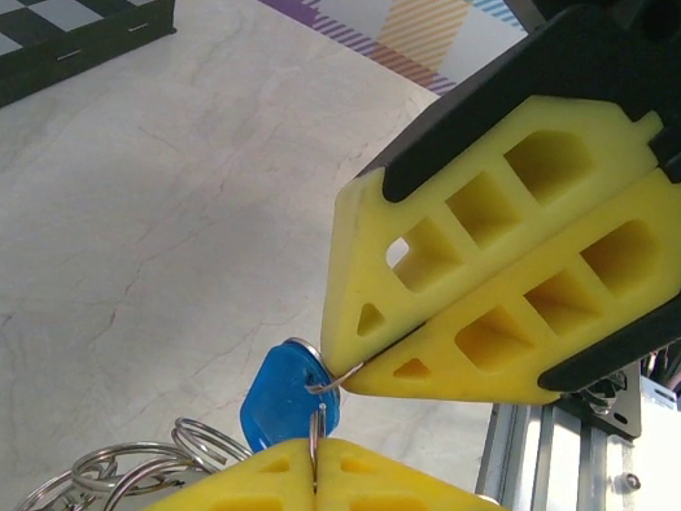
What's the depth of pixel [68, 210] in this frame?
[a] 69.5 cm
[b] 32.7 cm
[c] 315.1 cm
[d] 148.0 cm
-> [b] 32.7 cm
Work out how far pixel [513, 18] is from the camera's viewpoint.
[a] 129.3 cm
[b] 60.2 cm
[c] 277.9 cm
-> [b] 60.2 cm
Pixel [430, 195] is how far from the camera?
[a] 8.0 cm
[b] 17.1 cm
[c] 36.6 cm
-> [a] 8.0 cm
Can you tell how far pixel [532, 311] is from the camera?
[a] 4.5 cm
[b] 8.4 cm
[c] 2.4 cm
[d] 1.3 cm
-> [b] 8.4 cm
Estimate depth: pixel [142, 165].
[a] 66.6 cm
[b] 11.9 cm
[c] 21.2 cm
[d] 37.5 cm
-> [d] 37.5 cm
